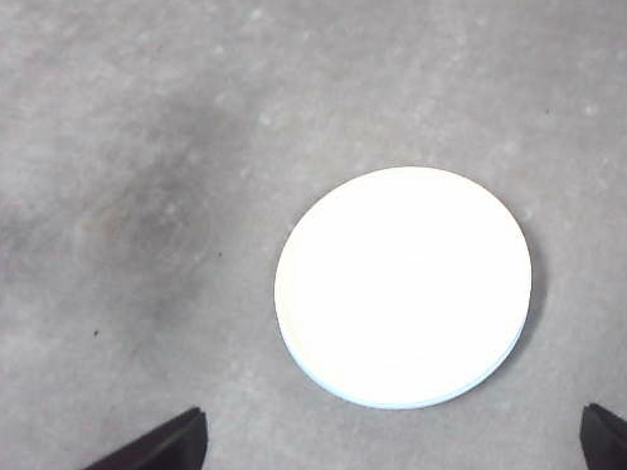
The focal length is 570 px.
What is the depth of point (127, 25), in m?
0.698
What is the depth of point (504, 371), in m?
0.430
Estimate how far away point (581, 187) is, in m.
0.506
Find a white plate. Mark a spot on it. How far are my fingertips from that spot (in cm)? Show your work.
Where the fingertips would meet: at (398, 424), depth ≈ 12.3 cm
White plate: at (404, 276), depth ≈ 47.7 cm
Forward = object depth − fingertip depth = 47.7 − 12.3 = 35.4 cm
Right of the fingertips ≈ 0.8 cm
Down from the fingertips ≈ -3.9 cm
Straight-line distance = √(forward² + right² + down²) = √(35.4² + 0.8² + (-3.9)²) = 35.6 cm
